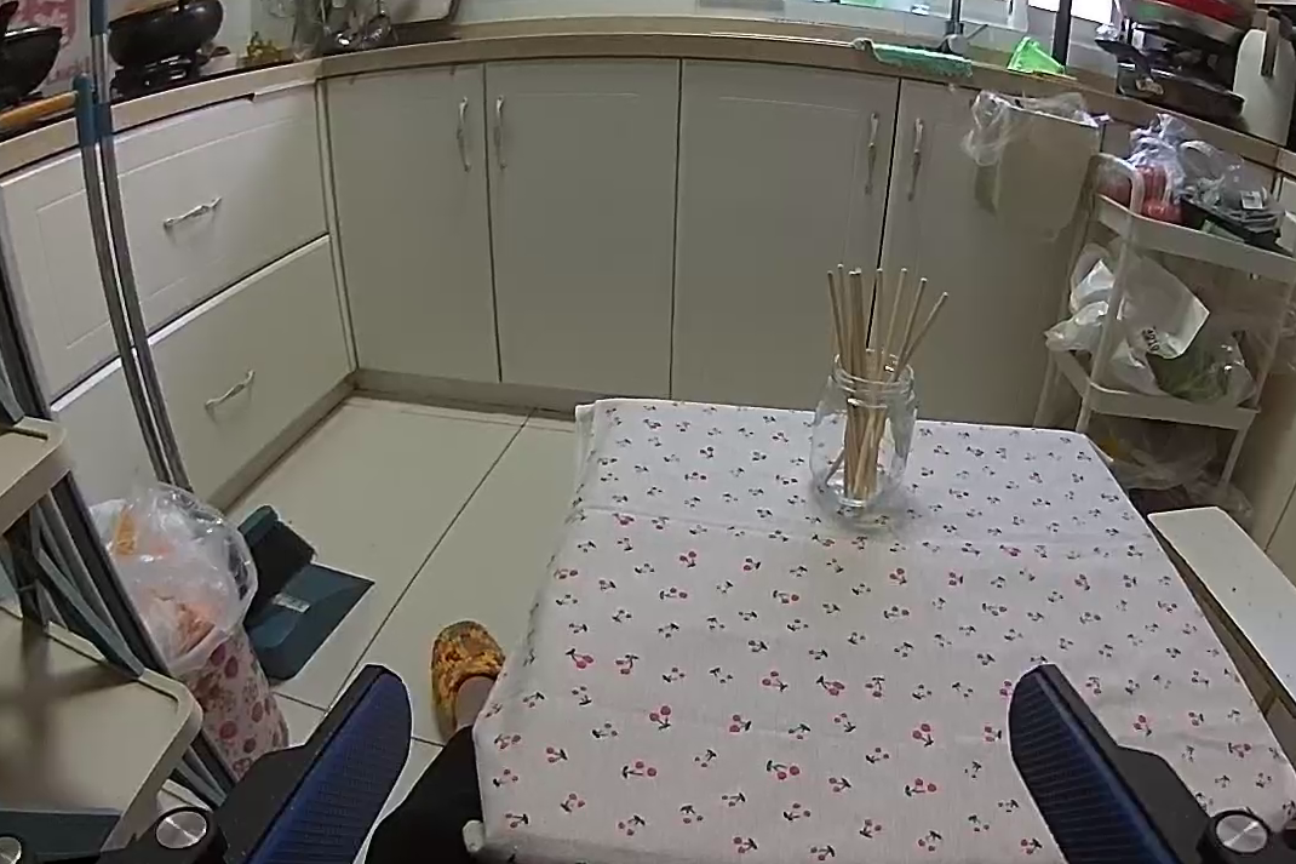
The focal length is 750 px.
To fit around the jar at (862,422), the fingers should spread 84mm.
